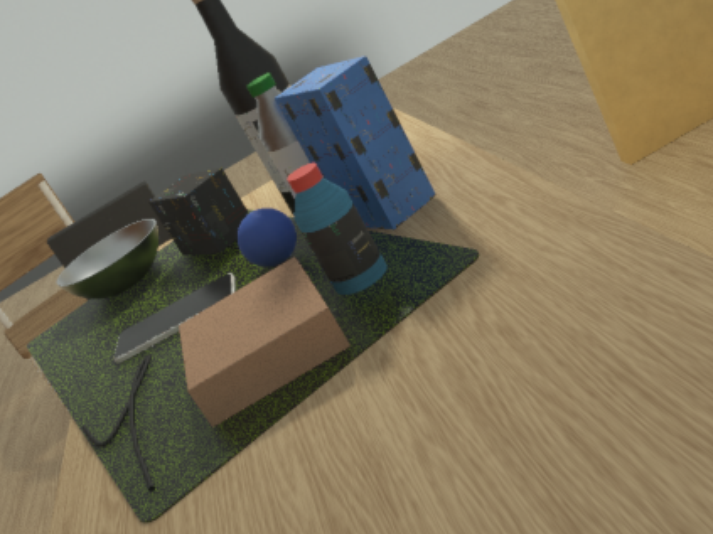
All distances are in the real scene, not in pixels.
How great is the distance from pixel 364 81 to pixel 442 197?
0.15 metres

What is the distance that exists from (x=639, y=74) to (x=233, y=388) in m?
2.27

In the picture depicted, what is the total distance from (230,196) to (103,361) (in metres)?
0.28

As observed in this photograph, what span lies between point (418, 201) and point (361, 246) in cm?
13.6

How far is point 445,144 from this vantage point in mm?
1029

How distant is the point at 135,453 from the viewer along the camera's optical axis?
0.71 metres

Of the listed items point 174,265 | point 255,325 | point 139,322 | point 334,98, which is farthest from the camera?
point 174,265

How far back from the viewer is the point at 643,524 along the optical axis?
0.42 meters

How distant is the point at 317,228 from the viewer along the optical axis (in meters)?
0.76

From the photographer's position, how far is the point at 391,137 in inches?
33.78

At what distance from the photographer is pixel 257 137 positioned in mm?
995

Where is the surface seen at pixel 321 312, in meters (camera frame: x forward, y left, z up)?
(0.685, 0.029, -0.037)

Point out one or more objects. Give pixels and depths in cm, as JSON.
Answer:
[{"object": "ball", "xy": [267, 238], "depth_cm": 90.3}, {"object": "bottle", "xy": [336, 231], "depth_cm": 75.9}, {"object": "box", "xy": [257, 341], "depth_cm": 69.4}]

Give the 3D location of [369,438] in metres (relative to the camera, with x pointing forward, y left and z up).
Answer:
(0.580, -0.009, -0.118)

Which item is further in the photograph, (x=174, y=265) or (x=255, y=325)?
(x=174, y=265)

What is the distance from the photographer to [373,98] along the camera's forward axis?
842 millimetres

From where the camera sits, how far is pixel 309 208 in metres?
0.76
